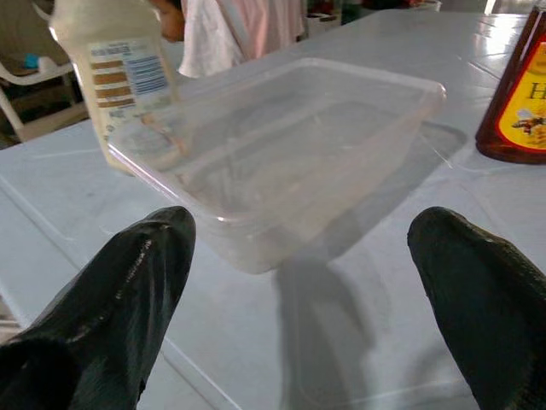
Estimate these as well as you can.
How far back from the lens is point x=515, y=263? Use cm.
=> Depth: 6.9 centimeters.
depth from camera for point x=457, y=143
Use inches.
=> Approximately 10.4 inches.
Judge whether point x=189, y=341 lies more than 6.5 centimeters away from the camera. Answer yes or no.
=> Yes.
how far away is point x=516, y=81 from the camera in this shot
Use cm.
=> 22.6 centimeters, roughly.
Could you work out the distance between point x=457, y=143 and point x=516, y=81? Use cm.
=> Around 5.4 centimeters.
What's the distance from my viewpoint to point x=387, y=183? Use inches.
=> About 8.9 inches from the camera.
